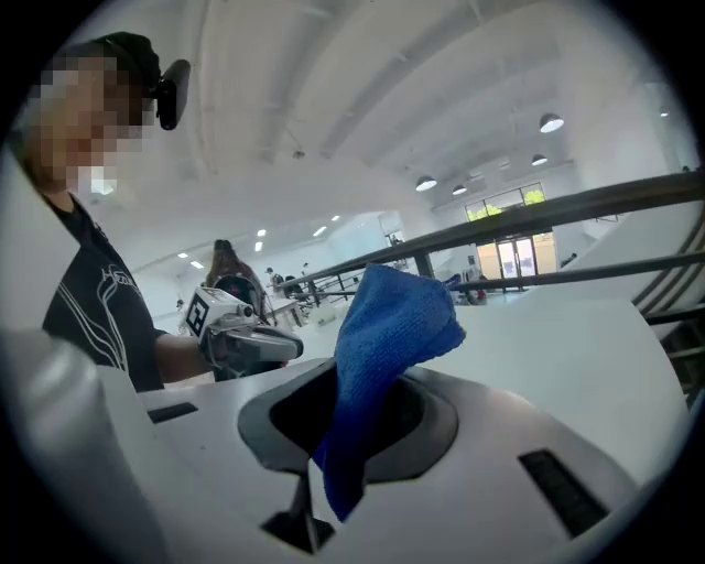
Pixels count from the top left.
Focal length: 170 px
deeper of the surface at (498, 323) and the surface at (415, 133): The surface at (415, 133)
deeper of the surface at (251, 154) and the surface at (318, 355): The surface at (251, 154)
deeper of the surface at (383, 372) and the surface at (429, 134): The surface at (429, 134)
